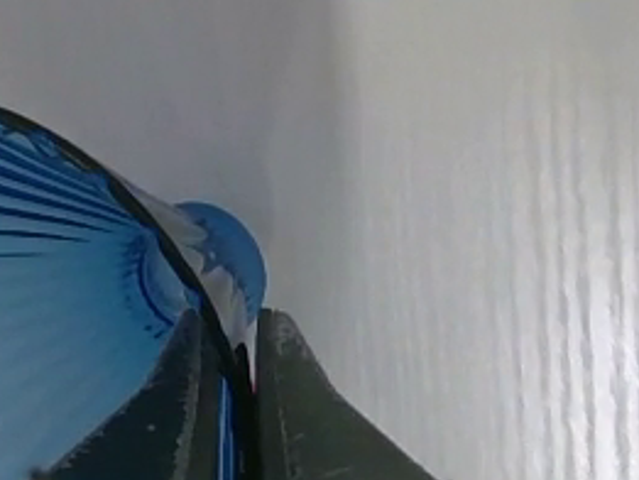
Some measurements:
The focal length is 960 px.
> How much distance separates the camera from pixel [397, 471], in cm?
8.7cm
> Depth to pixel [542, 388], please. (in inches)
8.1in
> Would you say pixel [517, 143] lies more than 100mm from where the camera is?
yes
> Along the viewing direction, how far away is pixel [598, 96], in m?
0.193m
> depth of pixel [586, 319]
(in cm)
20.3cm
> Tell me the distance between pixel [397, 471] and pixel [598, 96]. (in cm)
12.6cm
